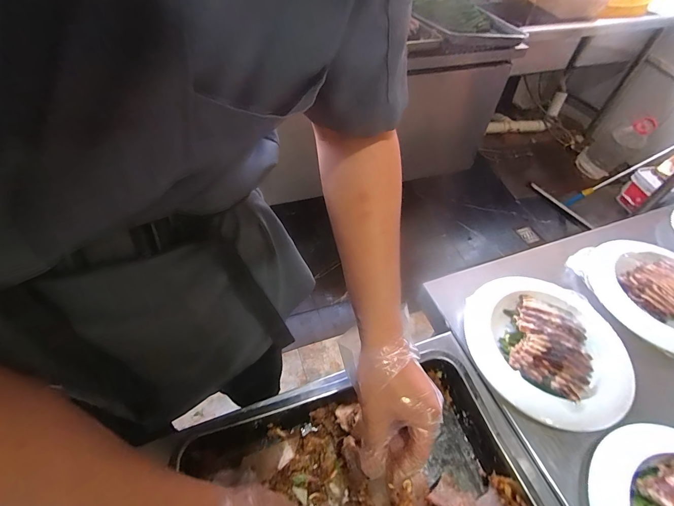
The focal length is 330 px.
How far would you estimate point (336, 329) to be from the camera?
1391 mm

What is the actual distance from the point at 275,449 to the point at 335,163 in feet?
1.179

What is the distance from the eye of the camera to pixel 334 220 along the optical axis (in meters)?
0.382

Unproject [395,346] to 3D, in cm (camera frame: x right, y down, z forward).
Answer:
(5.9, 9.4, 33.2)

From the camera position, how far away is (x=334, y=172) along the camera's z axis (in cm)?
36.9

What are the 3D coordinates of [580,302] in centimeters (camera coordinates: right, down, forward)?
(42.5, 8.5, 57.8)

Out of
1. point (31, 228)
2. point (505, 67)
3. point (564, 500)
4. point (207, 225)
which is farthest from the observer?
point (505, 67)

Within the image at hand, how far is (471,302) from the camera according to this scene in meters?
0.557

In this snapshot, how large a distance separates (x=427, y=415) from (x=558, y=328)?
31.7 cm

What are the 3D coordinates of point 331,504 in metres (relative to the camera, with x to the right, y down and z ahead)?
(-0.006, 0.302, 0.399)

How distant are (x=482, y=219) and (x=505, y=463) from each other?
1.855m

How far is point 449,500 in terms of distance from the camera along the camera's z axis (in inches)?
15.19

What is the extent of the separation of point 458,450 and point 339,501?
0.546ft

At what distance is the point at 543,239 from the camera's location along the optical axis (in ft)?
6.325

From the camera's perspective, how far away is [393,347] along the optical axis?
33.2 centimetres

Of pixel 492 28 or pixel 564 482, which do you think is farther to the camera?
pixel 492 28

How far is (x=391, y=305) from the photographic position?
0.341 metres

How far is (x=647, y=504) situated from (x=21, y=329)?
66.5 cm

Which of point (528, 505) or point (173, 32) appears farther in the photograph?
point (528, 505)

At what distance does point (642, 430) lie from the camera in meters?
0.446

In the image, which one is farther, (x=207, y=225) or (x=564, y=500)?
(x=564, y=500)

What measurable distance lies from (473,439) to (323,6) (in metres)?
0.497

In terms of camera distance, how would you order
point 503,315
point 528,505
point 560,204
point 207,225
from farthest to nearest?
point 560,204 → point 503,315 → point 528,505 → point 207,225
